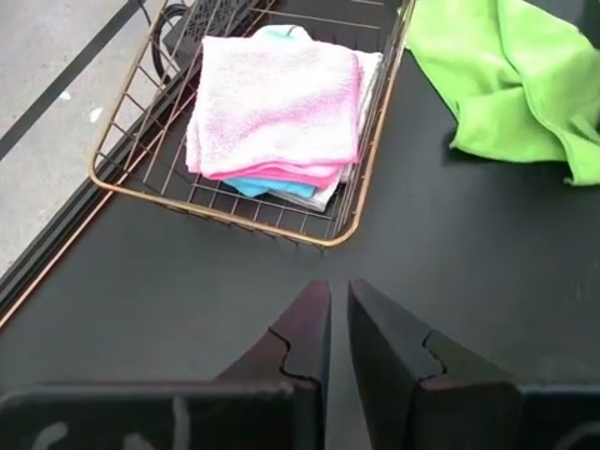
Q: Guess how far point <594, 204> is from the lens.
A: Roughly 38.7 centimetres.
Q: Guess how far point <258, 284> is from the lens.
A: Roughly 40.6 centimetres.
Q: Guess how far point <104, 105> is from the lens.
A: Roughly 155.5 centimetres.
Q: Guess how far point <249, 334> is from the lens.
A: Roughly 39.2 centimetres.
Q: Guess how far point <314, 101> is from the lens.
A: Roughly 38.9 centimetres.
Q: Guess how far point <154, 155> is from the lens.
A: Roughly 46.0 centimetres.
